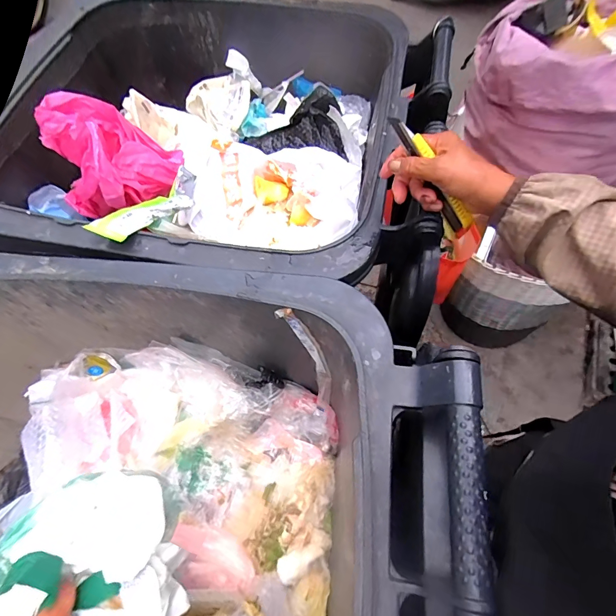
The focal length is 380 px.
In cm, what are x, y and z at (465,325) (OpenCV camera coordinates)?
(55.1, 6.2, 132.6)

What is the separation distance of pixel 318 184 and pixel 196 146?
0.232 m

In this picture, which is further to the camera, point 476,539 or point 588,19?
point 588,19

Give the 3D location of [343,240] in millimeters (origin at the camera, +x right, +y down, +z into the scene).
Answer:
(41, -79, 444)

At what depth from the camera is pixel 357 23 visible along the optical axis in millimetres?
578

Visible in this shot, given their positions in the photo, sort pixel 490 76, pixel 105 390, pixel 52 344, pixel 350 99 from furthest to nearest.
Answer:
pixel 490 76, pixel 350 99, pixel 105 390, pixel 52 344

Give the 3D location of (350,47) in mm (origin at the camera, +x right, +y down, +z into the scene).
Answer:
(71, -440, 640)

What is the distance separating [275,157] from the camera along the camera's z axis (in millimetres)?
624

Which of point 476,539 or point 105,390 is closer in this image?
point 476,539

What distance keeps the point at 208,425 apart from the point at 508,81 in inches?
44.06

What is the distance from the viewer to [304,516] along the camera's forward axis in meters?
0.527

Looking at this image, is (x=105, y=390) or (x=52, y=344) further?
(x=105, y=390)

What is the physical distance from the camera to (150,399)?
65.9 cm

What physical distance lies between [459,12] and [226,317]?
2.146 meters

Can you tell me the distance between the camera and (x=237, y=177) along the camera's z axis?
0.595 metres

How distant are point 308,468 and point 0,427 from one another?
0.476 meters

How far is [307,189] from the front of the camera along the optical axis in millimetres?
616

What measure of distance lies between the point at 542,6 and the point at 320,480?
1324mm

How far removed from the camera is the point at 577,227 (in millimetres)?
356

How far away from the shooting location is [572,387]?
1.328 meters

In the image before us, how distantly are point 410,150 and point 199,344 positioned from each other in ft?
1.251

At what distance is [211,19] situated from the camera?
650 mm

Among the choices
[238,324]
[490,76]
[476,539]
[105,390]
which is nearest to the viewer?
[476,539]
